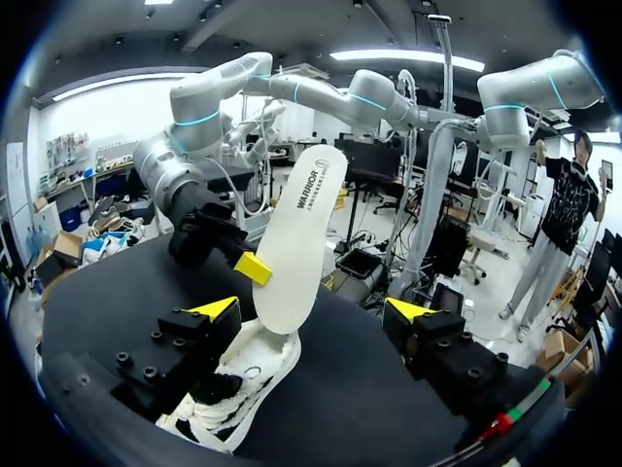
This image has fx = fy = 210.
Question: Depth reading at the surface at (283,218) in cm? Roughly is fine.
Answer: 24 cm

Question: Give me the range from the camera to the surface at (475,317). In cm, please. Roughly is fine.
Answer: 116 cm

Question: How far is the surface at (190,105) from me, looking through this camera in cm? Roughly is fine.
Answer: 25 cm

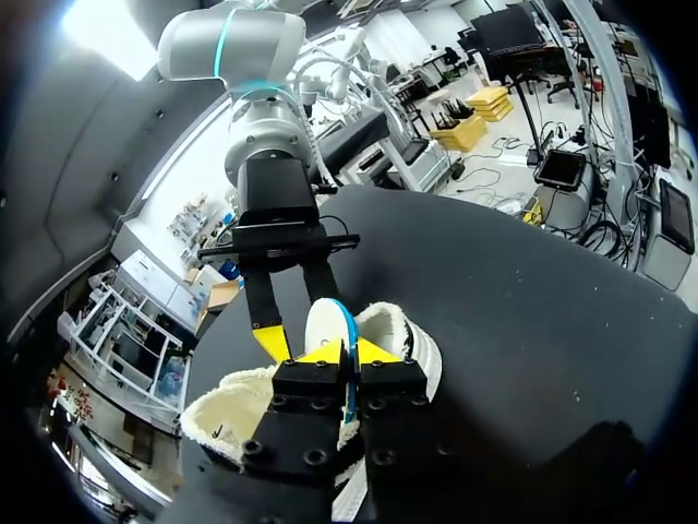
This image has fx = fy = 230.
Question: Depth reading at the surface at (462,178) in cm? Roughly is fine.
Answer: 156 cm

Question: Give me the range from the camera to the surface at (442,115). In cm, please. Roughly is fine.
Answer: 168 cm

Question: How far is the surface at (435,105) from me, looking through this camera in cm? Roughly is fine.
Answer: 195 cm

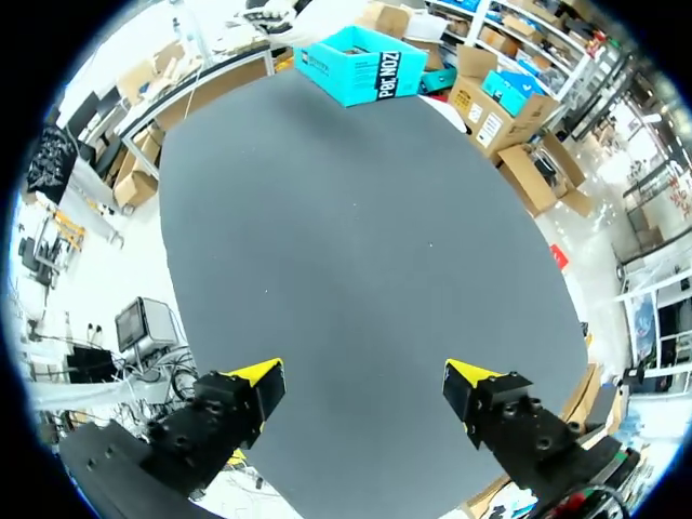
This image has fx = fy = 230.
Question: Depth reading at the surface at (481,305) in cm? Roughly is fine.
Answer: 33 cm

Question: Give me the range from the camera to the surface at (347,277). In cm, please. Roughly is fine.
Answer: 32 cm

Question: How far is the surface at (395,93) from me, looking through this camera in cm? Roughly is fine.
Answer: 43 cm

